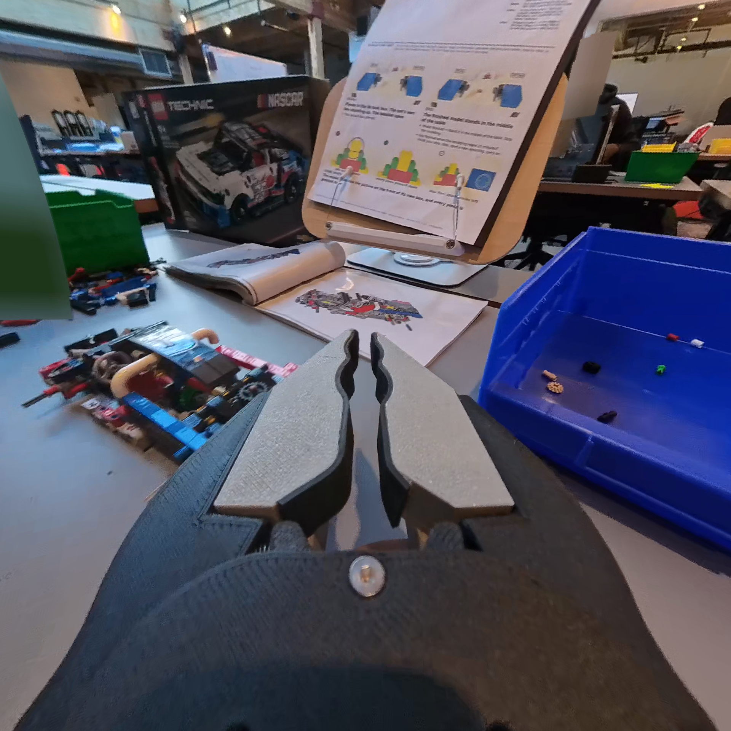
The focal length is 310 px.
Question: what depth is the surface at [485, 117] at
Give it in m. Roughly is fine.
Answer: approx. 0.38 m

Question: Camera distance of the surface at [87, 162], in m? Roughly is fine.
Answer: approx. 3.75 m

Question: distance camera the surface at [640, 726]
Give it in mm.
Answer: approx. 37 mm

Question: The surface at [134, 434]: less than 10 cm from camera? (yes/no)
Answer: no

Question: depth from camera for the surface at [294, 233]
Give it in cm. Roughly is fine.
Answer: approx. 62 cm

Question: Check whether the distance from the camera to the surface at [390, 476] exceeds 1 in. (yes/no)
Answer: yes

